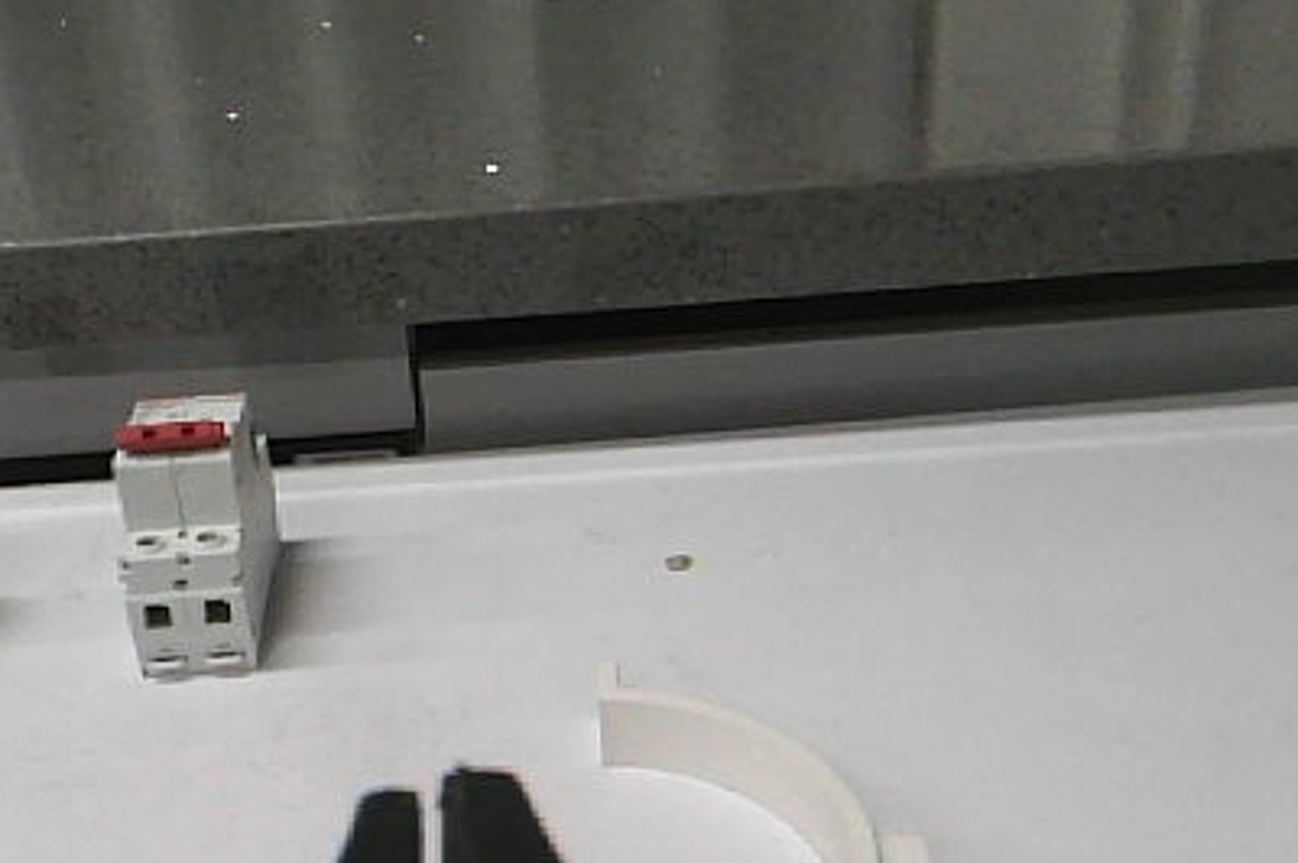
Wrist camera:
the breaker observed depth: 46.3 cm
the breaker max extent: 8.2 cm
